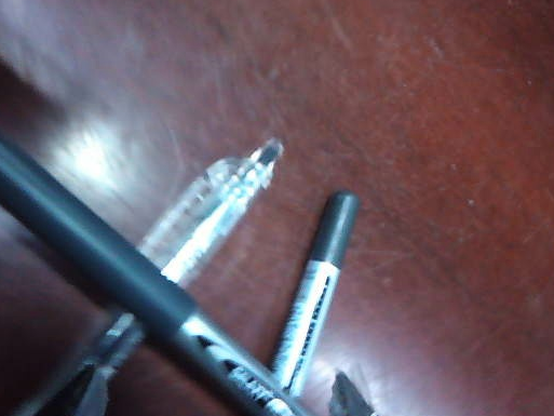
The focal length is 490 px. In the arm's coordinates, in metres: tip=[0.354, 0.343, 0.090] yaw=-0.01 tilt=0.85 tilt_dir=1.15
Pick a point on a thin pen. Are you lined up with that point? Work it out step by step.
Thin pen: at (313, 297)
Where the gripper would land, going straight down: (196, 370)
Gap right in the picture: about 0.036 m
Gap up in the picture: about 0.016 m
Picture right, in the arm's axes = (cos(yaw), sin(yaw)) = (cos(-0.01), sin(-0.01)) = (1.000, -0.010)
Picture up, in the arm's axes = (-sin(yaw), cos(yaw)) = (0.010, 1.000)
Move = gap right * picture right + gap up * picture up = 0.036 * (1.000, -0.010) + 0.016 * (0.010, 1.000) = (0.036, 0.016) m
Goal = tip + move = (0.354, 0.343) + (0.036, 0.016) = (0.390, 0.359) m
Length of the move = sqrt(0.036^2 + 0.016^2) = 0.039 m
Lined up (within 0.02 m)? 0.039 >= 0.02, so no
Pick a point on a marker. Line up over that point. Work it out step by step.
Marker: at (115, 276)
Where the gripper would land, going straight down: (196, 370)
Gap right in the picture: about -0.020 m
Gap up in the picture: about 0.020 m
Picture right, in the arm's axes = (cos(yaw), sin(yaw)) = (cos(-0.01), sin(-0.01)) = (1.000, -0.010)
Picture up, in the arm's axes = (-sin(yaw), cos(yaw)) = (0.010, 1.000)
Move = gap right * picture right + gap up * picture up = -0.020 * (1.000, -0.010) + 0.020 * (0.010, 1.000) = (-0.020, 0.020) m
Goal = tip + move = (0.354, 0.343) + (-0.020, 0.020) = (0.334, 0.363) m
Length of the move = sqrt((-0.020)^2 + 0.020^2) = 0.028 m
Lined up already (within 0.02 m)? 0.028 >= 0.02, so no
